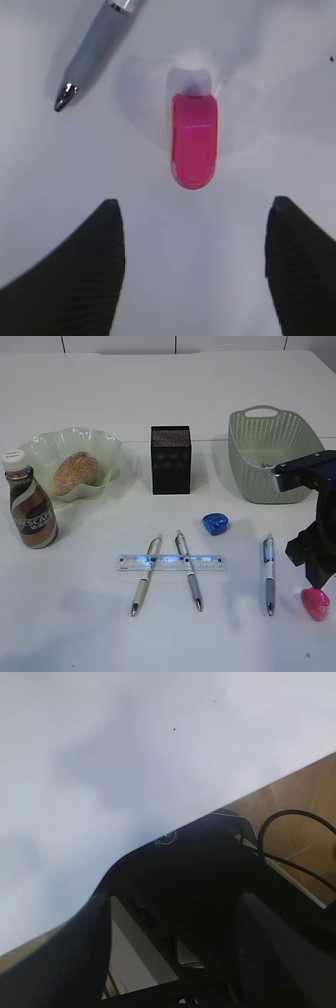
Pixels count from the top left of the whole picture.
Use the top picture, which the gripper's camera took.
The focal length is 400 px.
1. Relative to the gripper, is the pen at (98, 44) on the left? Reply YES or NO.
YES.
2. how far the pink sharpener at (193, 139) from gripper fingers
4.9 centimetres.
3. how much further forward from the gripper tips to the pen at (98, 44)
7.4 centimetres.
